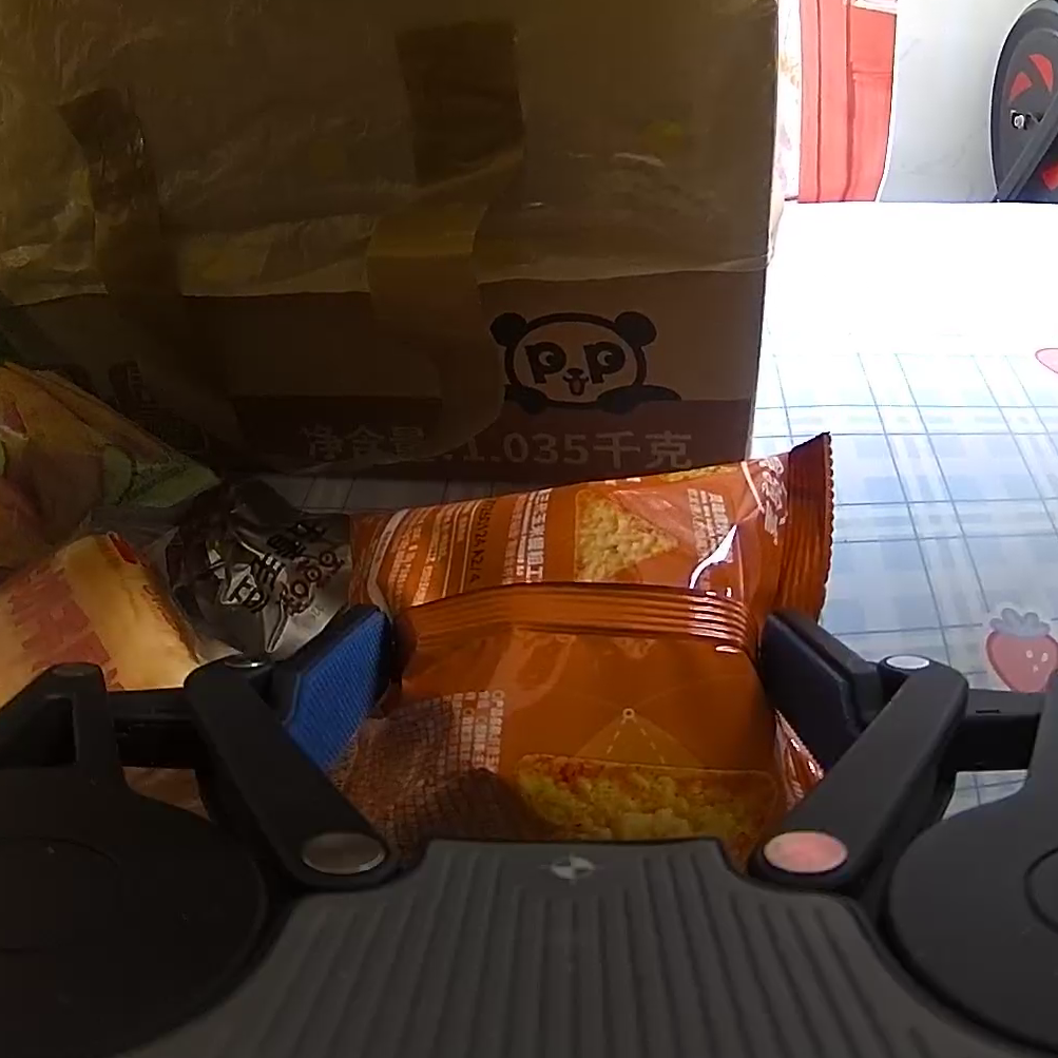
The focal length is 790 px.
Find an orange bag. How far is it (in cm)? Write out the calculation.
Location: (746, 533)
Opposite edges: (371, 603), (831, 523)
Apparent size = √((831 - 371)² + (603 - 523)²) = 467 px
True size ≈ 8.3 cm
Distance = focal length × true size / apparent size = 790 × 8.3 / 467 = 14.0 cm
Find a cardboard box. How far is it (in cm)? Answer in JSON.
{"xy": [342, 123], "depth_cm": 18.4}
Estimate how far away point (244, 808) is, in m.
0.063
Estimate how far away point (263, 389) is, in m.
0.244
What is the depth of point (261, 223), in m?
0.204
